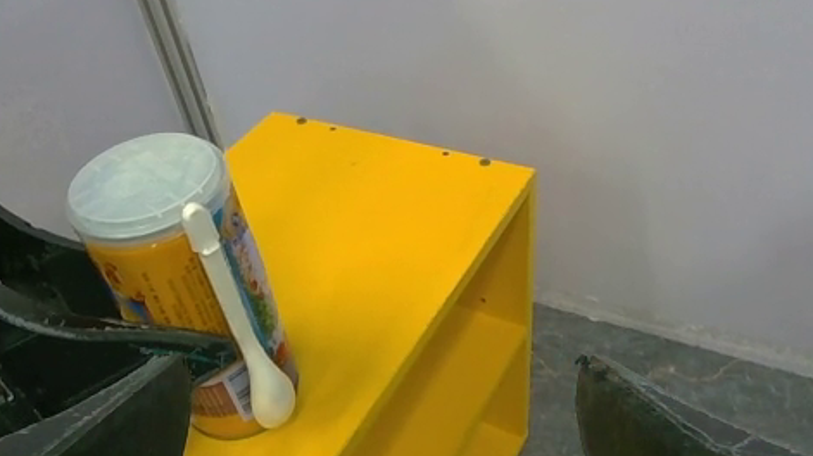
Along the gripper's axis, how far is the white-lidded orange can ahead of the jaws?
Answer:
Along the tool axis, the white-lidded orange can sits beyond the tool tip by 11.6 cm.
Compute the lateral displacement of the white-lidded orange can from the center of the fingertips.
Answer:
The side-to-side move that centers the gripper on the white-lidded orange can is 9.8 cm left.
